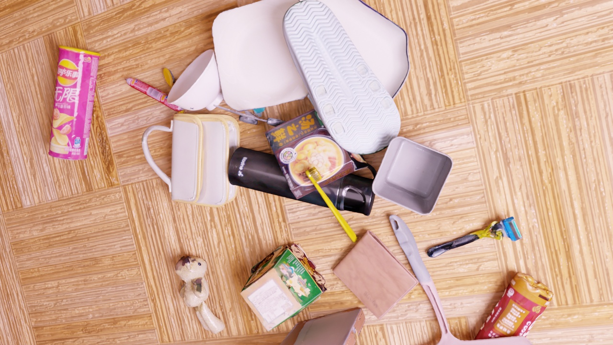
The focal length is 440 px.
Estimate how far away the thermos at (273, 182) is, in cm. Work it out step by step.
Opposite edges: (228, 162), (374, 198)
Actual size parallel to the image plane ≈ 25.2 cm
Apparent size = sqrt((374 - 228)^2 + (198 - 162)^2) = 150 px
Distance from the camera = focal length * actual size / apparent size = 440 * 25.2 / 150 = 73.9 cm
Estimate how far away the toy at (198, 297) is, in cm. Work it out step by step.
Opposite edges: (189, 255), (212, 332)
Actual size parallel to the image plane ≈ 15.1 cm
Apparent size = sqrt((212 - 189)^2 + (332 - 255)^2) = 80 px
Distance from the camera = focal length * actual size / apparent size = 440 * 15.1 / 80 = 83.0 cm
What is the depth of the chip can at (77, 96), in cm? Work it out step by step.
Opposite edges: (79, 49), (66, 159)
Actual size parallel to the image plane ≈ 21.4 cm
Apparent size = sqrt((79 - 66)^2 + (159 - 49)^2) = 111 px
Distance from the camera = focal length * actual size / apparent size = 440 * 21.4 / 111 = 84.8 cm
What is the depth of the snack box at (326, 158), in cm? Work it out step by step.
Opposite edges: (294, 196), (368, 163)
Actual size parallel to the image plane ≈ 12.7 cm
Apparent size = sqrt((368 - 294)^2 + (196 - 163)^2) = 81 px
Distance from the camera = focal length * actual size / apparent size = 440 * 12.7 / 81 = 69.0 cm
